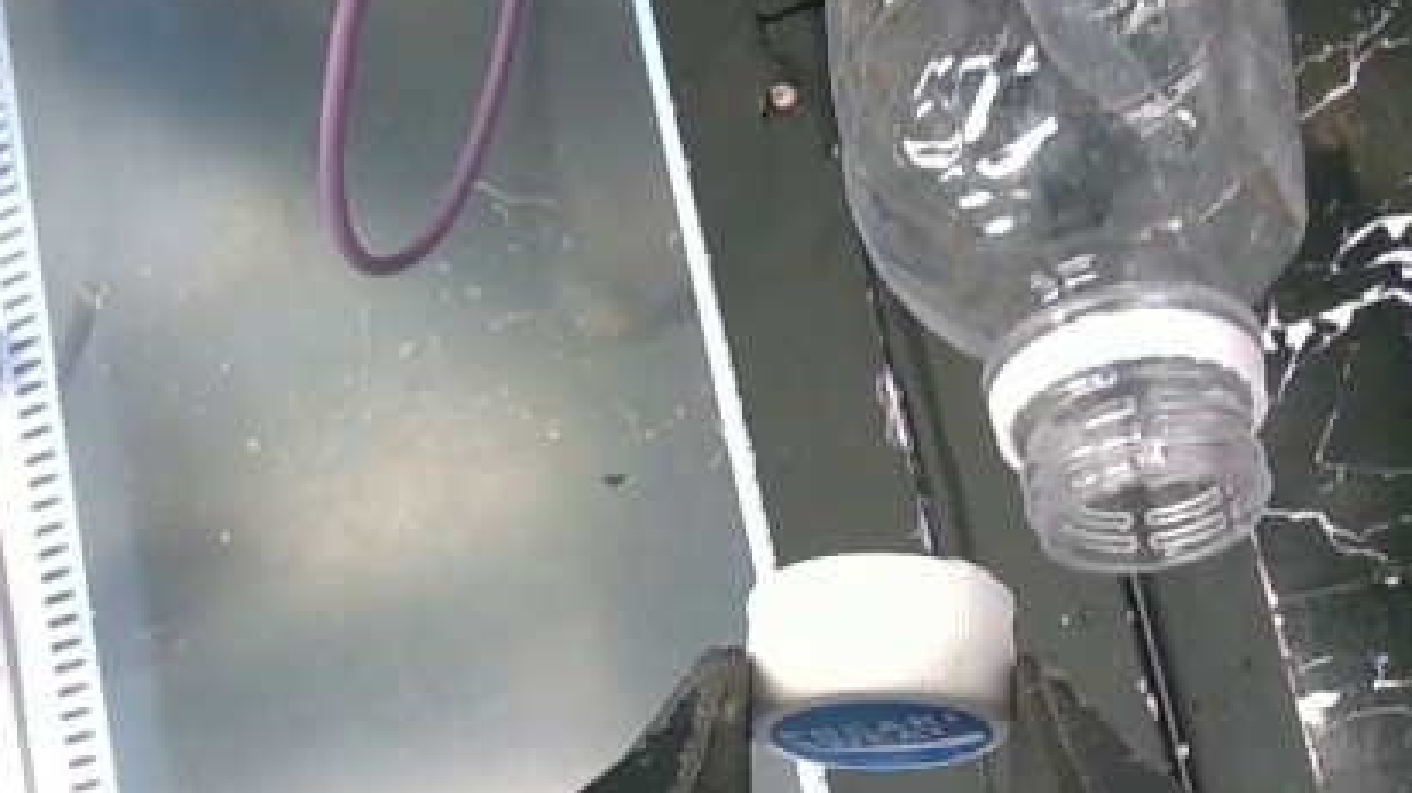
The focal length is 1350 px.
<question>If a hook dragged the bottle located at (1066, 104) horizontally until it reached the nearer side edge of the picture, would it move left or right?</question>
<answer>right</answer>
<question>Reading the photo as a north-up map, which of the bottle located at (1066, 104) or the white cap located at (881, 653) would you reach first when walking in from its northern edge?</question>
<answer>the bottle</answer>
